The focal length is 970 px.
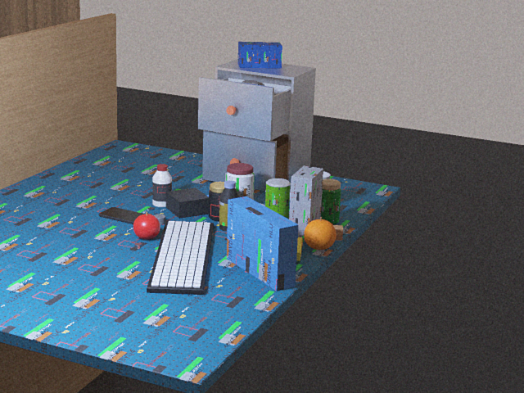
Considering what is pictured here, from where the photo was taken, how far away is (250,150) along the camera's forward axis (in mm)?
2874

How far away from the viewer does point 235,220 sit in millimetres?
2348

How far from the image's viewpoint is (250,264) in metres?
2.32

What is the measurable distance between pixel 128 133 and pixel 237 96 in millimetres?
3957

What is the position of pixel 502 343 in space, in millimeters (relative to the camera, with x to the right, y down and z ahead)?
(974, 596, 3918)

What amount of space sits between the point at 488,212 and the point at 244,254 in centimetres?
334.8

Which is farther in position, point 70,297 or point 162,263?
point 162,263

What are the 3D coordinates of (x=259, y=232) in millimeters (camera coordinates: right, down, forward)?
(-7, 83, 2264)

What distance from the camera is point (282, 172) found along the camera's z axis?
9.588 feet

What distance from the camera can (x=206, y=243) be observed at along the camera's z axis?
246.0 cm

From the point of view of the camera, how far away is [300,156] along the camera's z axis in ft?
9.85

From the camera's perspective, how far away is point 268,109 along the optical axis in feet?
9.09

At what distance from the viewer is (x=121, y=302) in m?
2.15

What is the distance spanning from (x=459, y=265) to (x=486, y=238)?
1.418ft

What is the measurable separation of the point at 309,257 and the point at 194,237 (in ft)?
0.99

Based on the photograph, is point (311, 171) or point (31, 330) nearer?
point (31, 330)

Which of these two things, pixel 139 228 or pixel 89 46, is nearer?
pixel 139 228
